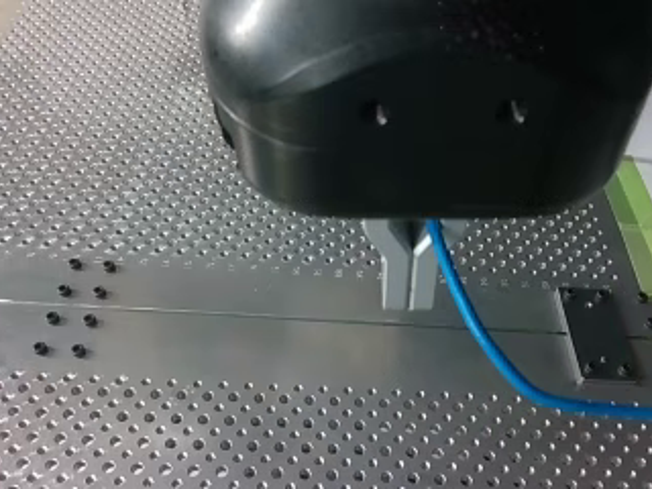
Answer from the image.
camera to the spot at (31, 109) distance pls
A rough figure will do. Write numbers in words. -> Seventy-three centimetres
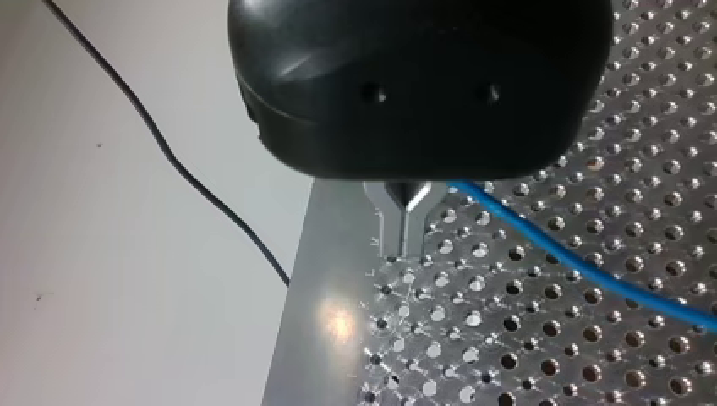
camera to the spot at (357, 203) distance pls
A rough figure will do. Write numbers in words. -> Thirty-three centimetres
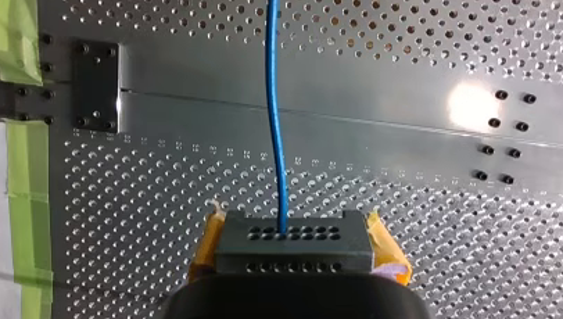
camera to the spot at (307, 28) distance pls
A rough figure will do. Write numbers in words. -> Forty-five centimetres
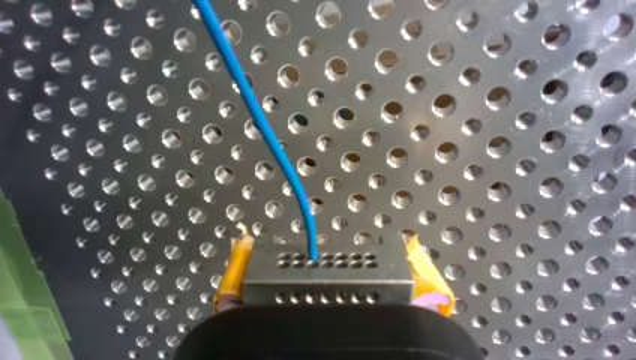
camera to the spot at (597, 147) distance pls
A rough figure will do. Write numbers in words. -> Eighteen centimetres
